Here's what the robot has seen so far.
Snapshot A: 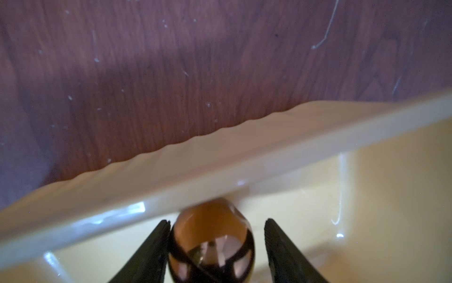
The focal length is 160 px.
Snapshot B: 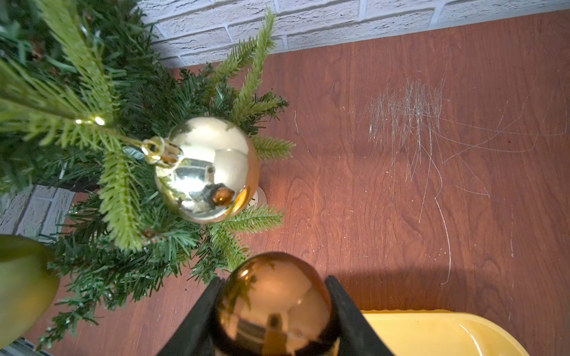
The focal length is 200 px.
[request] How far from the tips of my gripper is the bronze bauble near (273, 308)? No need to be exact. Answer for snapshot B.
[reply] 3 cm.
